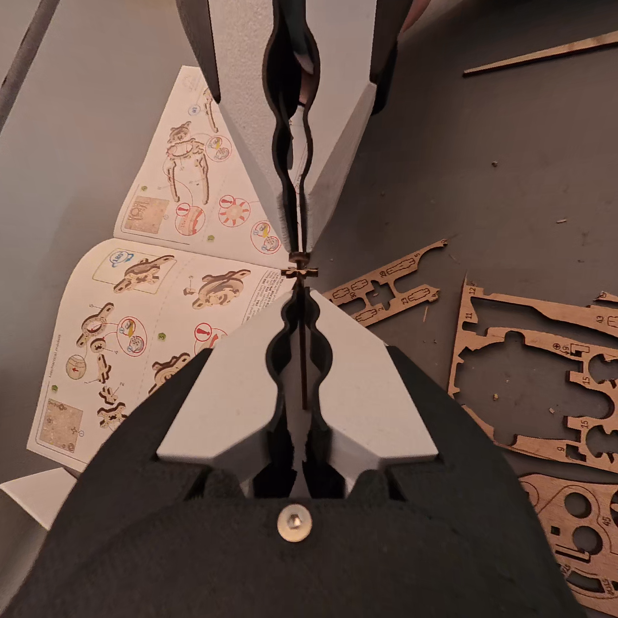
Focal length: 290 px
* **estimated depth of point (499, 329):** 151 millimeters
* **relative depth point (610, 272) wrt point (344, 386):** 75 millimeters
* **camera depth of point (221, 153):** 214 millimeters
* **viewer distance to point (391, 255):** 176 millimeters
